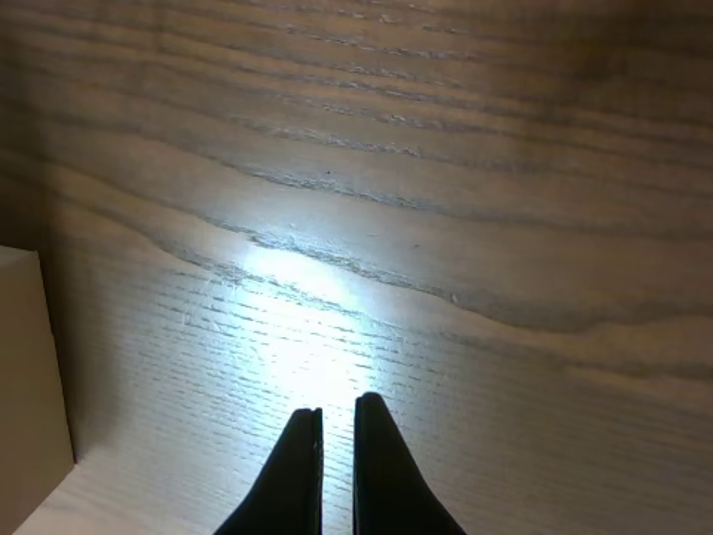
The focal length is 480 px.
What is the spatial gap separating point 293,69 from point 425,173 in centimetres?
5.6

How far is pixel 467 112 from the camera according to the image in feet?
0.506

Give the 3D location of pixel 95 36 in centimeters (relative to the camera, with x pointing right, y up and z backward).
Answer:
(-9.5, 8.4, -16.7)

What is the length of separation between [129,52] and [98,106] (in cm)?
2.5

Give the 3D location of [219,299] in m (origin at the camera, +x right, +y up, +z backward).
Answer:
(-0.058, -0.013, -0.199)

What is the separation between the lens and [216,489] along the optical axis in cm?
24.4

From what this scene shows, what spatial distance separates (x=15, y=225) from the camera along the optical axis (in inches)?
8.10

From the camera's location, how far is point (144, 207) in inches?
7.46

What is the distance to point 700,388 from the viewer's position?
0.174 m

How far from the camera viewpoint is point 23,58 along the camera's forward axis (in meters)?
0.175

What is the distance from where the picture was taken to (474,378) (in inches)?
7.46

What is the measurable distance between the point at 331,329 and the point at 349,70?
0.097 meters

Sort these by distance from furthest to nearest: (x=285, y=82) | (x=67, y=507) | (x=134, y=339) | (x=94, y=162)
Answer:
1. (x=67, y=507)
2. (x=134, y=339)
3. (x=94, y=162)
4. (x=285, y=82)

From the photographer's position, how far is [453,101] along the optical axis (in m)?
0.154

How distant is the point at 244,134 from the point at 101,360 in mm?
137

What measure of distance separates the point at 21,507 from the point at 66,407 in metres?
0.049

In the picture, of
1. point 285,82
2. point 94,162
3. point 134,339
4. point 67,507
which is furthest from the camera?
point 67,507

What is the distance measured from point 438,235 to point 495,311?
0.114 feet

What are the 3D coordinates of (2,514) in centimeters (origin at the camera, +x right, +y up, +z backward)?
(-16.3, -11.4, -20.9)

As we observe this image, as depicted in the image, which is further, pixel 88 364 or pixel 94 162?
pixel 88 364

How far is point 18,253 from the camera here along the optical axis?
0.202 metres

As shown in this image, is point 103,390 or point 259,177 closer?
point 259,177
